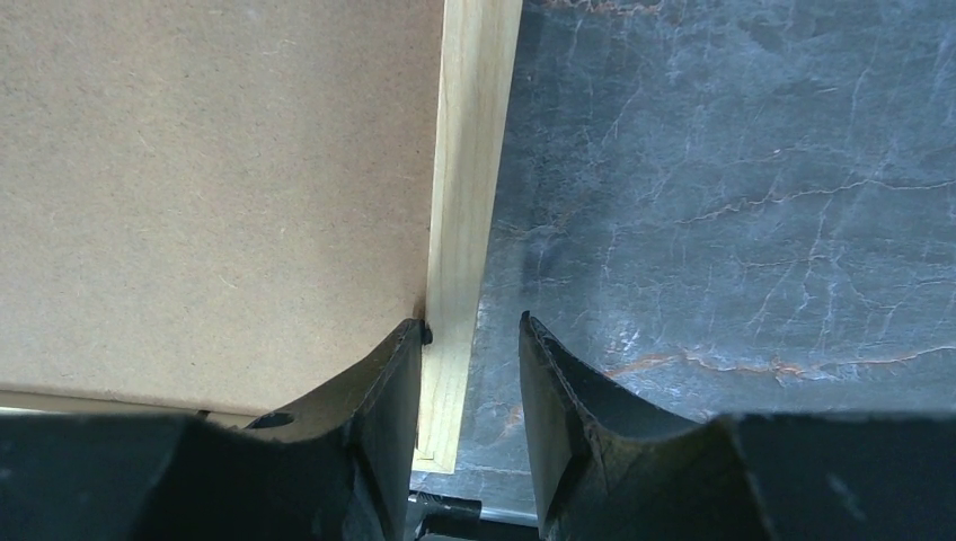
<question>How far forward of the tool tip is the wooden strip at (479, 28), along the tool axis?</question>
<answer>2.7 centimetres.</answer>
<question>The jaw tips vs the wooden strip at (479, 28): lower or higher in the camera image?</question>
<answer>Lower.</answer>
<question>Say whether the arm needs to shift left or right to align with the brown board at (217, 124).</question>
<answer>Left.</answer>
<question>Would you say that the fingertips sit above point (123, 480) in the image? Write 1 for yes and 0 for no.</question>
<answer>1.</answer>
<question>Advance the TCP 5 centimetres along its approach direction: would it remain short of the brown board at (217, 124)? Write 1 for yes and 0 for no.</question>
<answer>0</answer>
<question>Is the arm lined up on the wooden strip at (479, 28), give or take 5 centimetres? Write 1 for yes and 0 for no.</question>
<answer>0</answer>
